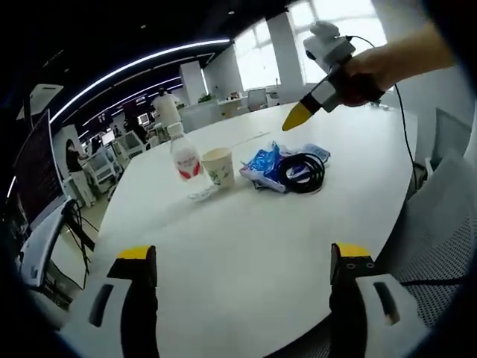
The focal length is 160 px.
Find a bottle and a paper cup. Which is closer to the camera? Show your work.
Bottle: pixel (184, 154), depth ≈ 29.1 cm
Paper cup: pixel (218, 159), depth ≈ 32.4 cm
Compare the depths: 29.1 < 32.4
Answer: bottle
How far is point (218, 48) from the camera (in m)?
3.969
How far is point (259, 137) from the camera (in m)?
0.632
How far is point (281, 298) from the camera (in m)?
0.145
